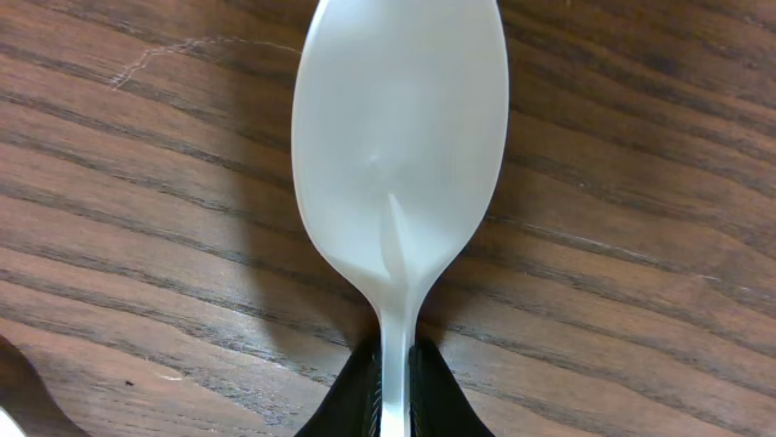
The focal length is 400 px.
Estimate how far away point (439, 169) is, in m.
0.077
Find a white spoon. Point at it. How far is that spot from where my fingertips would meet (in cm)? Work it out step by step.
Where the fingertips would meet: at (387, 358), depth ≈ 9.5 cm
White spoon: at (403, 91), depth ≈ 7.2 cm
Forward = object depth - fingertip depth = 7.2 - 9.5 = -2.3 cm
Right of the fingertips ≈ 0.3 cm
Down from the fingertips ≈ -5.7 cm
Total distance = sqrt(forward^2 + right^2 + down^2) = sqrt((-2.3)^2 + 0.3^2 + (-5.7)^2) = 6.2 cm
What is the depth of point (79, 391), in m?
0.099
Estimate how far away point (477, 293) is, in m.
0.090
